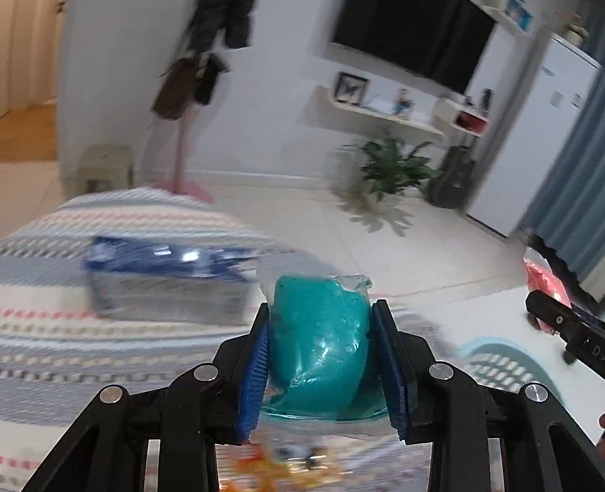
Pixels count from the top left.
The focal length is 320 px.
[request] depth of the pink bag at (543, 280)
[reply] approx. 19 cm
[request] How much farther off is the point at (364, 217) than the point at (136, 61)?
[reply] approx. 75 cm
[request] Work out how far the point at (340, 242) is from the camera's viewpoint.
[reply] approx. 170 cm
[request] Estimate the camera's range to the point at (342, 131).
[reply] approx. 186 cm
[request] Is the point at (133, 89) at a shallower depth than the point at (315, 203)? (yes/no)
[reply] yes
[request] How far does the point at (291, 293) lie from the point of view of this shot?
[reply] approx. 12 cm
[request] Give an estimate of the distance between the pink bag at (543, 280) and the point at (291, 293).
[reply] approx. 20 cm
